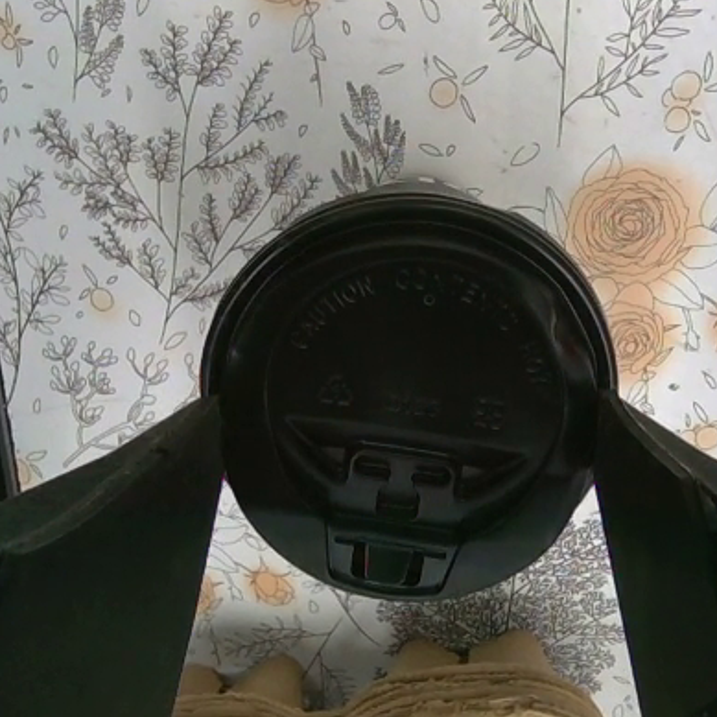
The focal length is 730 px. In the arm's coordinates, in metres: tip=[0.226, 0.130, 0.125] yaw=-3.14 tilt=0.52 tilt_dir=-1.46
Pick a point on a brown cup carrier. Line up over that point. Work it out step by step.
Brown cup carrier: at (493, 703)
Where the gripper would land: (410, 412)
Offset right in the image ≈ 0.025 m
Offset up in the image ≈ -0.145 m
Image right, in the arm's axes = (cos(yaw), sin(yaw)) = (cos(-3.14), sin(-3.14)) = (-1.000, -0.002)
Image up, in the arm's axes = (-sin(yaw), cos(yaw)) = (0.002, -1.000)
Move = offset right * image right + offset up * image up = 0.025 * (-1.000, -0.002) + (-0.145) * (0.002, -1.000) = (-0.025, 0.145) m
Target = tip + move = (0.226, 0.130) + (-0.025, 0.145) = (0.201, 0.275) m
Distance to move = sqrt((-0.025)^2 + 0.145^2) = 0.147 m
Lined up to begin with (within 0.02 m)? 0.147 >= 0.02, so no
